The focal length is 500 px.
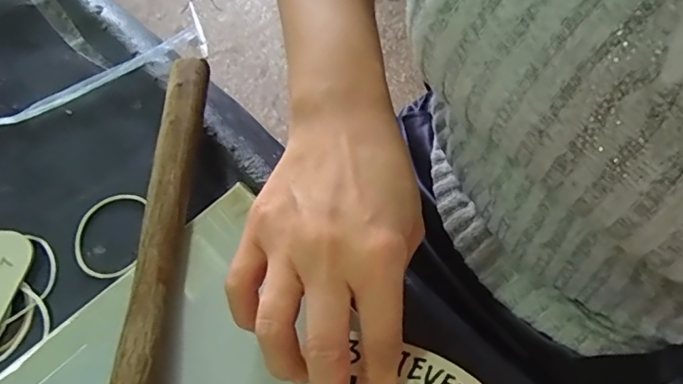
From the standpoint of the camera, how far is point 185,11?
1.345m

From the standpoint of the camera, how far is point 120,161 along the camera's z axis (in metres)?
0.322

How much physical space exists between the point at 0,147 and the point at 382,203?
0.899 feet

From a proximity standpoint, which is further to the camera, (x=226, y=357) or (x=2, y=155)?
(x=2, y=155)

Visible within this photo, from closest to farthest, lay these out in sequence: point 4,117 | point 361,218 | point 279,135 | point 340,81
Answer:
1. point 361,218
2. point 340,81
3. point 4,117
4. point 279,135

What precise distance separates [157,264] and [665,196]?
223mm

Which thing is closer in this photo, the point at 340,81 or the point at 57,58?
the point at 340,81

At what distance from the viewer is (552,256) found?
0.898ft

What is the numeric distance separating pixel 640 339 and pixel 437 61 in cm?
22.2

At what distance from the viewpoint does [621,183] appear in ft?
0.561

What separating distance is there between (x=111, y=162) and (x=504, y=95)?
0.249 m

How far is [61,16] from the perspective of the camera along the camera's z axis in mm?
373

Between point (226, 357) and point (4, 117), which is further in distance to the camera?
point (4, 117)

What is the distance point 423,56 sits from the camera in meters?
0.221

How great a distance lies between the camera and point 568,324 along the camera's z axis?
31.8cm

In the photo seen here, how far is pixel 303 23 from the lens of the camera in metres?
0.271

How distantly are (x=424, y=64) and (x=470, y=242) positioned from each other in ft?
0.527

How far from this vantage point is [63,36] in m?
0.369

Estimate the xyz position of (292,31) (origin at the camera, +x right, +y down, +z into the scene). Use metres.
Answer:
(-0.027, -0.089, 0.274)

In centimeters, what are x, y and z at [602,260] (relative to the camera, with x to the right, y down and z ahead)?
(13.2, 3.4, 25.1)

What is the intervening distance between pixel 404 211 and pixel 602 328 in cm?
18.2

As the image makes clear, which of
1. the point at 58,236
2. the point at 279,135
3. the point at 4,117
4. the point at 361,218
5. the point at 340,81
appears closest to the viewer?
the point at 361,218

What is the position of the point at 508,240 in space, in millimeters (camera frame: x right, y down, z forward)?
(98, 28, 290)
